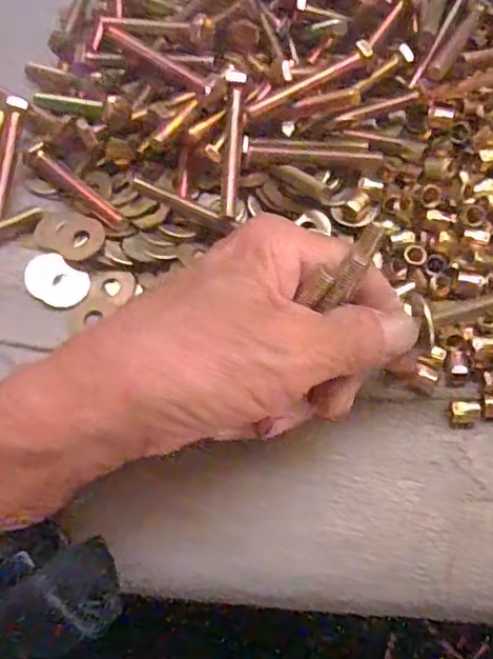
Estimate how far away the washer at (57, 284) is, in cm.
25.8
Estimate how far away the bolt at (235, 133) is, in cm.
25.8
